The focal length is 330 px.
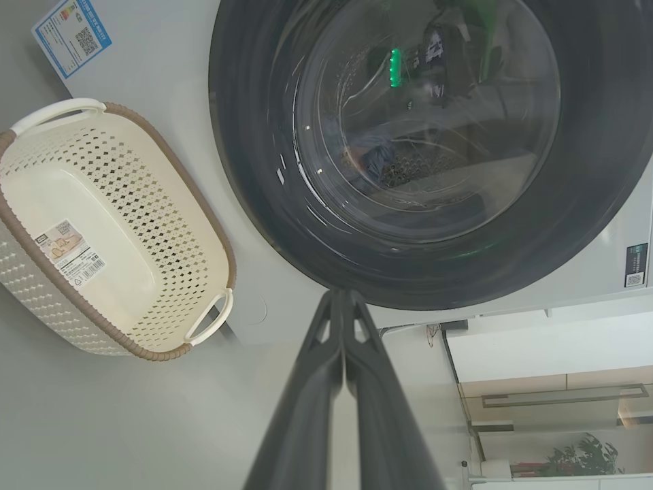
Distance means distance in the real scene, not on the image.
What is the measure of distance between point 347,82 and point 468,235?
248mm

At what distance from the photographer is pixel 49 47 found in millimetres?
415

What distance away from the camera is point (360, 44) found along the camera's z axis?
0.391 meters

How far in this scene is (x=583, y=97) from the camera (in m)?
0.327

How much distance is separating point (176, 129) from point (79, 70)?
140mm

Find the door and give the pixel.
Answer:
(594, 204)

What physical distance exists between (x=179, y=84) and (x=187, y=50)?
39 mm

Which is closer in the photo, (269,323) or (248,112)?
(248,112)

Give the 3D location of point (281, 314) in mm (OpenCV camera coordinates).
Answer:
(-73, 116, 548)

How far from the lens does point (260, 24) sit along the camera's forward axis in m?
0.352

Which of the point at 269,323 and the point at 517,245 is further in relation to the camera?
the point at 269,323

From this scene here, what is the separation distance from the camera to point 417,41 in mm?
382

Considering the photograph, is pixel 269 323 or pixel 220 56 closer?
pixel 220 56

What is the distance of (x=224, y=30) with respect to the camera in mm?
347

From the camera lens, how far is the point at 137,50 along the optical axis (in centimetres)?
40.0

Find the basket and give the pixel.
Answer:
[96, 231]

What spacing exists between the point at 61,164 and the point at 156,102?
137 mm

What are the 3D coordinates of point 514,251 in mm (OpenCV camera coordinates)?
(235, 8, 404)

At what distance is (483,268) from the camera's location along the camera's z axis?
1.391ft
